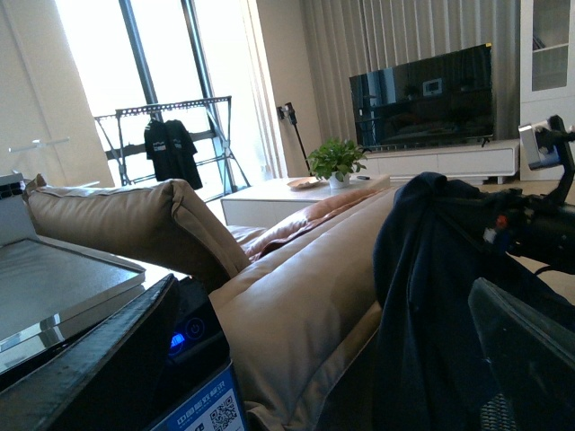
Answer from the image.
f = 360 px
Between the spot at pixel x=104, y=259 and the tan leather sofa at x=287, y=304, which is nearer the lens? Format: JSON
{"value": "spot at pixel x=104, y=259"}

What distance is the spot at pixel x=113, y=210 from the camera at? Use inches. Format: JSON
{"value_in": 29.1}

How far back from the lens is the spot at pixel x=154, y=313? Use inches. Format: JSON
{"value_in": 3.2}

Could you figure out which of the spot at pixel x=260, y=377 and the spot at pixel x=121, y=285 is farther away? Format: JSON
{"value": "spot at pixel x=260, y=377"}

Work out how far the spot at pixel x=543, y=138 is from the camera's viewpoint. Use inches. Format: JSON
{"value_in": 14.2}

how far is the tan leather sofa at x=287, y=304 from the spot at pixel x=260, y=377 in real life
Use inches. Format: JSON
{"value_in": 4.9}

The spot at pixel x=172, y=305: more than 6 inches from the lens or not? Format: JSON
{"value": false}

